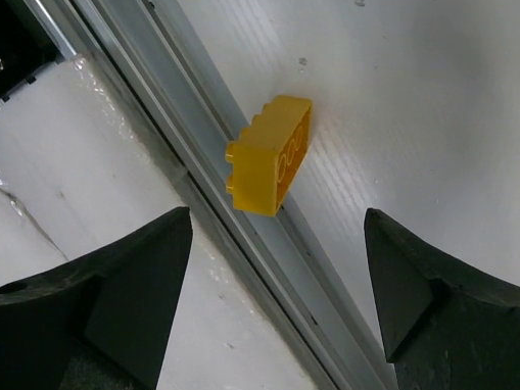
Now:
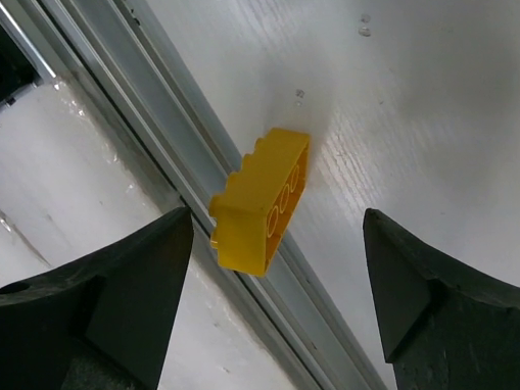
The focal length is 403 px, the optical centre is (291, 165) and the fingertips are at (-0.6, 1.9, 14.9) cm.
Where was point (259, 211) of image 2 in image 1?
[271, 151]
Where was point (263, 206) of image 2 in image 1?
[274, 147]
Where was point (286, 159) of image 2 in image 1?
[291, 117]
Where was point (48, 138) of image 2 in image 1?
[66, 114]
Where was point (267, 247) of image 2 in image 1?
[277, 190]
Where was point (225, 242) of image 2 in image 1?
[239, 186]
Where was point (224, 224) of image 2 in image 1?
[236, 165]
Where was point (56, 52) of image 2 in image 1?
[77, 33]
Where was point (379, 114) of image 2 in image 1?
[374, 80]
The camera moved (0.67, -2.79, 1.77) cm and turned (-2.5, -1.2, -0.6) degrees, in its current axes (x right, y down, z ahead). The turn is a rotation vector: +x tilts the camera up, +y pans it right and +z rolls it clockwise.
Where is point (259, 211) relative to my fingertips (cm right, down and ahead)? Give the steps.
In image 1: (271, 151)
Lens distortion: small
With the camera's turn undone = (271, 151) rotated by (2.5, 1.2, 0.6) degrees = (280, 133)
Parallax in y = 133 - 211 = -78 px
Pixels from centre = 133 - 165 = -32 px
Depth = (focal length × move down - pixels from centre × move ahead) / parallax = (403 × (-2.79) - (-32) × 1.77) / (-78) = (-1124.37 - (-56.64)) / (-78) = -1067.73 / (-78) = 13.7 cm
Right of the camera = (x - centre x) × depth / focal length = (259 - 291) × 13.7 / 403 = -1.1 cm
Down from the camera = (y - centre y) × depth / focal length = (211 - 165) × 13.7 / 403 = 1.6 cm
Offset = (right, down, depth) - fingertips = (-1.1, 1.6, 13.7) - (-0.6, 1.9, 14.9) = (-0.5, -0.3, -1.2) cm
Between the fingers? maybe
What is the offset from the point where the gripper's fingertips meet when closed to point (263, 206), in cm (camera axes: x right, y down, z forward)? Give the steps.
In image 1: (274, 147)
Lens distortion: small
With the camera's turn undone = (274, 147) rotated by (2.5, 1.2, 0.6) degrees = (283, 129)
Parallax in y = 129 - 206 = -77 px
Pixels from centre = 129 - 165 = -36 px
Depth = (focal length × move down - pixels from centre × move ahead) / parallax = (403 × (-2.79) - (-36) × 1.77) / (-77) = (-1124.37 - (-63.72)) / (-77) = -1060.65 / (-77) = 13.8 cm
Right of the camera = (x - centre x) × depth / focal length = (263 - 291) × 13.8 / 403 = -1.0 cm
Down from the camera = (y - centre y) × depth / focal length = (206 - 165) × 13.8 / 403 = 1.4 cm
Offset = (right, down, depth) - fingertips = (-1.0, 1.4, 13.8) - (-0.6, 1.9, 14.9) = (-0.4, -0.5, -1.1) cm
Between the fingers? maybe
